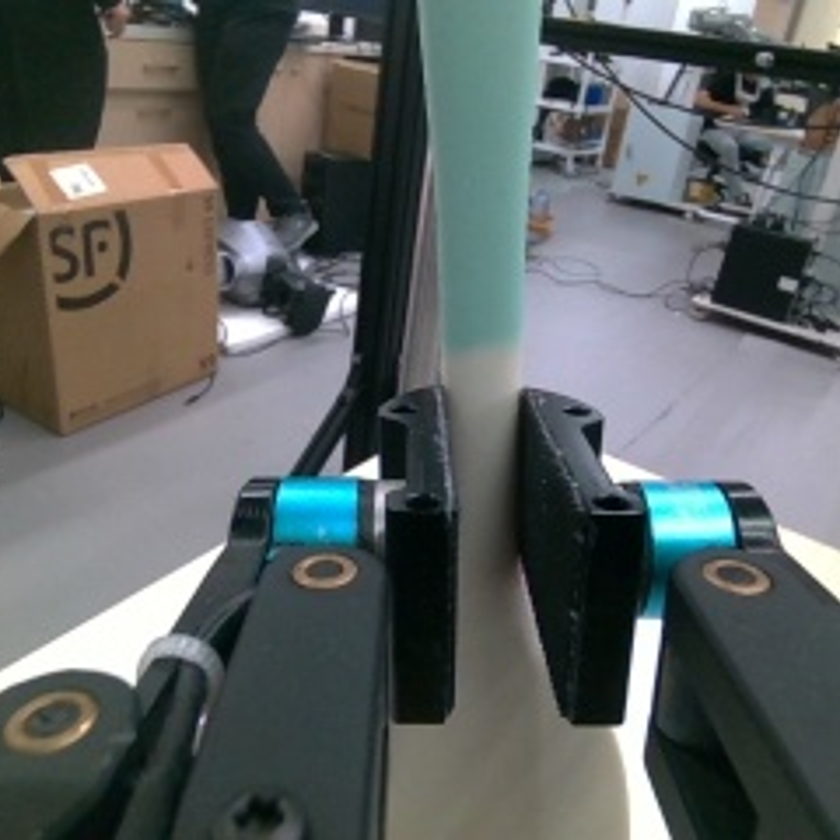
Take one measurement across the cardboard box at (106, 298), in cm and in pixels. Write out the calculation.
Physical size: about 62.6 cm
Edges: (44, 155), (148, 396)
Apparent size = sqrt((148 - 44)^2 + (396 - 155)^2) = 262 px
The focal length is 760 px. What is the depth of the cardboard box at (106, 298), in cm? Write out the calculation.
Distance from the camera = focal length * physical size / apparent size = 760 * 62.6 / 262 = 181.6 cm
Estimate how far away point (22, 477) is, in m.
1.648
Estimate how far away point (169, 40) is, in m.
2.648
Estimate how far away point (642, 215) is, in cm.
493.4
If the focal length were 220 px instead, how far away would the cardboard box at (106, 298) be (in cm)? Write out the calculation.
Distance from the camera = focal length * physical size / apparent size = 220 * 62.6 / 262 = 52.6 cm
